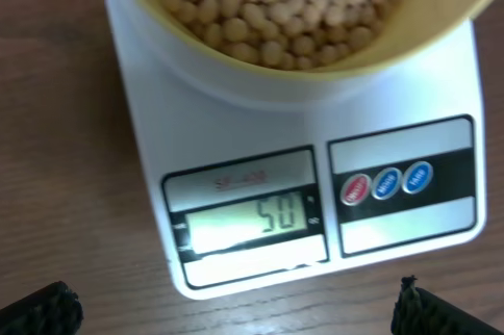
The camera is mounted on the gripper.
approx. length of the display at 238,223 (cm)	5.3
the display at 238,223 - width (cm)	1.7
